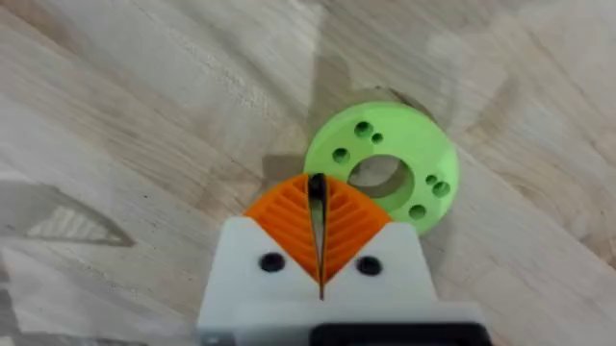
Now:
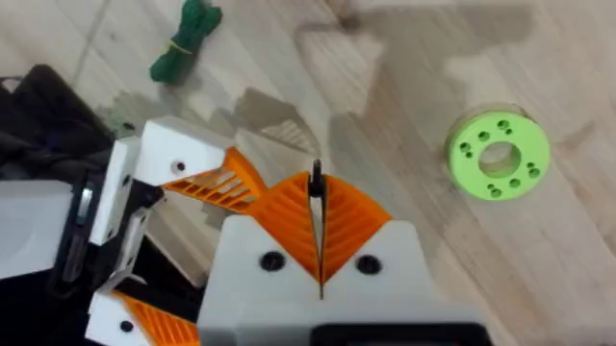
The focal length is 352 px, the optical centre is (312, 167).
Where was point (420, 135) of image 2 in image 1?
[256, 174]
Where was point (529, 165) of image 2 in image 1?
[431, 180]
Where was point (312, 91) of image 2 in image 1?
[64, 156]
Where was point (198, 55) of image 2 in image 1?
out of view
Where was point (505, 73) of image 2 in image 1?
[344, 40]
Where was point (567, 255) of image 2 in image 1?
[535, 275]
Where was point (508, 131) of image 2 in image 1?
[376, 137]
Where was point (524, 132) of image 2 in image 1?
[401, 132]
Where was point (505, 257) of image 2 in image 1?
[450, 300]
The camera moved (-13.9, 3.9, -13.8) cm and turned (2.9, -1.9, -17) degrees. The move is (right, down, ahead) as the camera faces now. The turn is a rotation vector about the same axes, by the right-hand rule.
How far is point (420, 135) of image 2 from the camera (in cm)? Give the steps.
In image 1: (256, 174)
Lens distortion: small
Without the rotation = (256, 174) rotated by (-2.9, 1.9, 17) degrees = (265, 177)
Shift in x = 265 − 420 = -155 px
Pixels from centre = 265 − 312 = -47 px
Depth = (focal length × move right − pixels from centre × move ahead) / shift = (352 × (-13.9) − (-47) × (-13.8)) / (-155) = (-4892.8 − 648.6) / (-155) = -5541.4 / (-155) = 35.8 cm
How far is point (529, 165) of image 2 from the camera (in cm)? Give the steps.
In image 1: (431, 180)
Lens distortion: small
Without the rotation = (431, 180) rotated by (-2.9, 1.9, 17) degrees = (433, 235)
Shift in x = 433 − 529 = -96 px
Pixels from centre = 433 − 312 = 121 px
Depth = (focal length × move right − pixels from centre × move ahead) / shift = (352 × (-13.9) − 121 × (-13.8)) / (-96) = (-4892.8 − (-1669.8)) / (-96) = -3223 / (-96) = 33.6 cm
